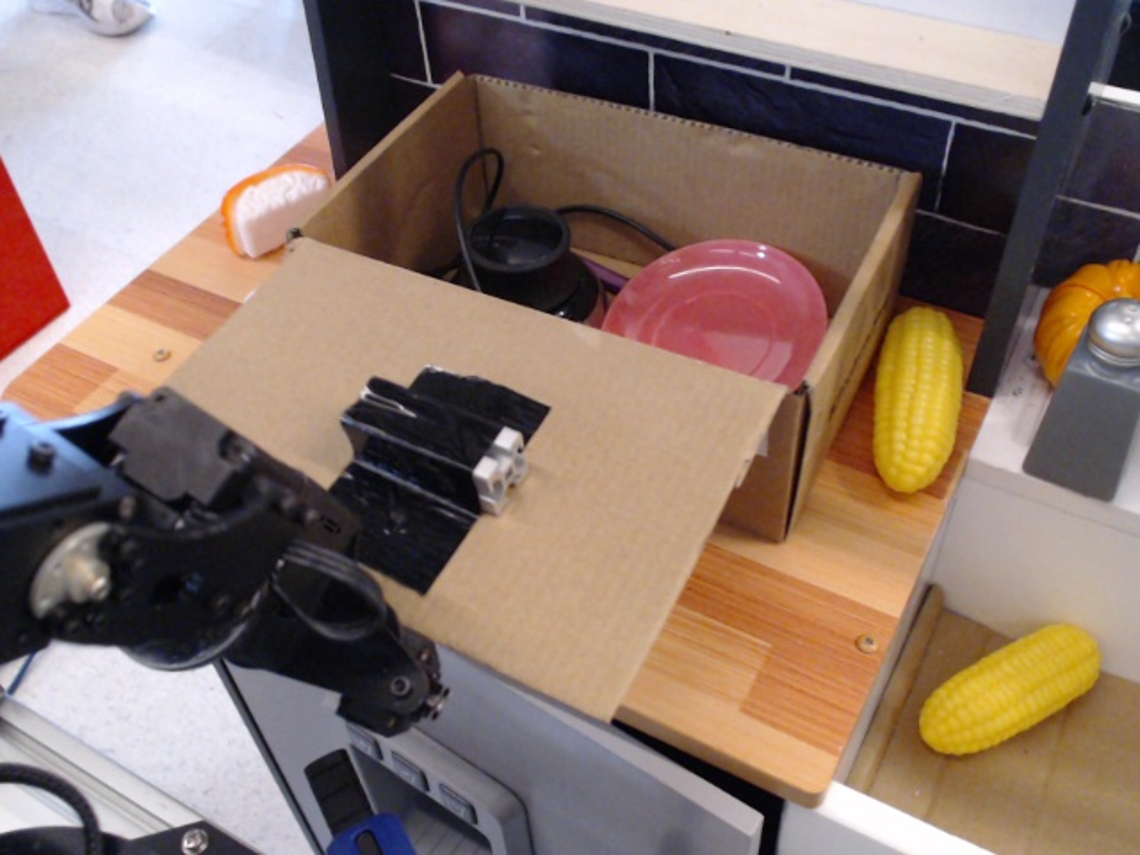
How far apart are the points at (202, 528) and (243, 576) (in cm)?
2.2
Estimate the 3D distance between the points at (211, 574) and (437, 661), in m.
0.107
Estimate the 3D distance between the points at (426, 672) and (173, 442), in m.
0.113
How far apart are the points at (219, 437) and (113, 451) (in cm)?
2.4
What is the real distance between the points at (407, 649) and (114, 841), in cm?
8.4
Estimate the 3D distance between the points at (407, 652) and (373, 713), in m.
0.018
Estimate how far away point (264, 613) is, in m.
0.264
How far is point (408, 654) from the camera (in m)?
0.298
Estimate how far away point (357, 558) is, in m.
0.294
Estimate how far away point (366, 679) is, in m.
0.283
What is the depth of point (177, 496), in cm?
22.1
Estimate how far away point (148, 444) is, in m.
0.226
